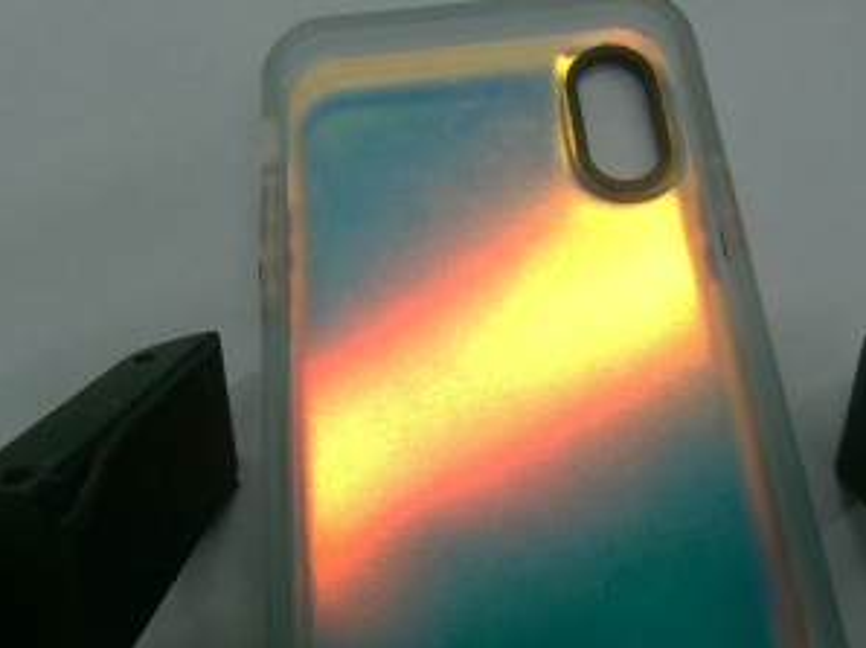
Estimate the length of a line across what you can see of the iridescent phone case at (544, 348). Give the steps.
Physical size ~ 8.2 cm
Edge pixels: (262, 348), (771, 348)
Size in pixels = 771 - 262 = 509 px
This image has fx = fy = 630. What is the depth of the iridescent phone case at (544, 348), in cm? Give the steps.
Depth = focal length * physical size / size in pixels = 630 * 8.2 / 509 = 10.1 cm
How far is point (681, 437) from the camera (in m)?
0.097
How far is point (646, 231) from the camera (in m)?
0.107
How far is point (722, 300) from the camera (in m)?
0.103
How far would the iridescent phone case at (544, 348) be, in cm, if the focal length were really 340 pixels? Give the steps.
Depth = focal length * physical size / size in pixels = 340 * 8.2 / 509 = 5.5 cm
